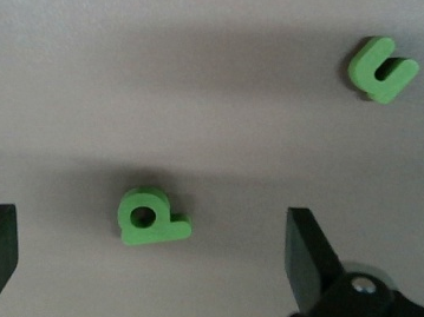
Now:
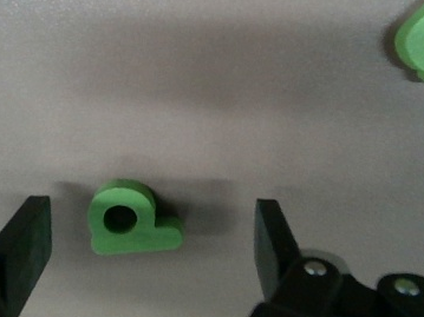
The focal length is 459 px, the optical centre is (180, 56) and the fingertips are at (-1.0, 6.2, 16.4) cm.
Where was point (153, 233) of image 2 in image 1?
[169, 226]
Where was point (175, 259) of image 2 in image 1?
[187, 246]
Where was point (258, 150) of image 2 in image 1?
[246, 151]
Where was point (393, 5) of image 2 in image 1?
[345, 42]
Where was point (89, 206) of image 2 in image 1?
[116, 206]
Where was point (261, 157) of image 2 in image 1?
[249, 157]
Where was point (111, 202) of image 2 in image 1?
[135, 204]
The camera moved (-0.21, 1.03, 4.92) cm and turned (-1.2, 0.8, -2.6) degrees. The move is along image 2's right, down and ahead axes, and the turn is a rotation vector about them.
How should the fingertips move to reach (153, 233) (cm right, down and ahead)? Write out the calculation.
Same point in image 1: (169, 226)
Lens distortion: small
With the camera's turn undone = (169, 226) rotated by (1.2, -0.8, 2.6) degrees = (155, 214)
Shift in y = 214 - 233 = -19 px
Pixels from centre = 214 - 56 = 158 px
Depth = (focal length * move down - pixels from centre * move ahead) / shift = (459 * 1.03 - 158 * 4.92) / (-19) = (472.77 - 777.36) / (-19) = -304.59 / (-19) = 16.0 cm
Right of the camera = (x - centre x) * depth / focal length = (153 - 180) * 16.0 / 459 = -0.9 cm
Down from the camera = (y - centre y) * depth / focal length = (233 - 56) * 16.0 / 459 = 6.2 cm
From the fingertips = (right, down, depth) - fingertips = (-0.9, 6.2, 16.0) - (-1.0, 6.2, 16.4) = (0.1, 0.0, -0.4) cm
Between the fingers? yes
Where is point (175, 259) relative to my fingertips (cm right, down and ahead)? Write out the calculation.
Same point in image 1: (187, 246)
Lens distortion: small
With the camera's turn undone = (187, 246) rotated by (1.2, -0.8, 2.6) degrees = (172, 235)
Shift in y = 235 - 259 = -24 px
Pixels from centre = 235 - 56 = 179 px
Depth = (focal length * move down - pixels from centre * move ahead) / shift = (459 * 1.03 - 179 * 4.92) / (-24) = (472.77 - 880.68) / (-24) = -407.91 / (-24) = 17.0 cm
Right of the camera = (x - centre x) * depth / focal length = (175 - 180) * 17.0 / 459 = -0.2 cm
Down from the camera = (y - centre y) * depth / focal length = (259 - 56) * 17.0 / 459 = 7.5 cm
From the fingertips = (right, down, depth) - fingertips = (-0.2, 7.5, 17.0) - (-1.0, 6.2, 16.4) = (0.8, 1.3, 0.6) cm
Between the fingers? maybe
